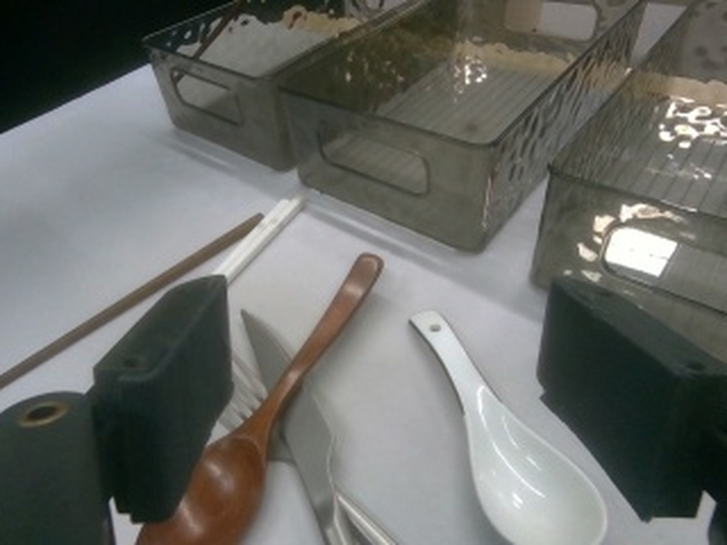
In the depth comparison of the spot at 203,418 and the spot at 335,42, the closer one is the spot at 203,418.
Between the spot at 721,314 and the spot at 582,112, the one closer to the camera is the spot at 721,314.
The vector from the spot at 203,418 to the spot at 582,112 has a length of 36 centimeters.
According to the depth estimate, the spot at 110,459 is 7 centimeters from the camera.
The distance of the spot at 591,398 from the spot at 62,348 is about 29 centimeters.
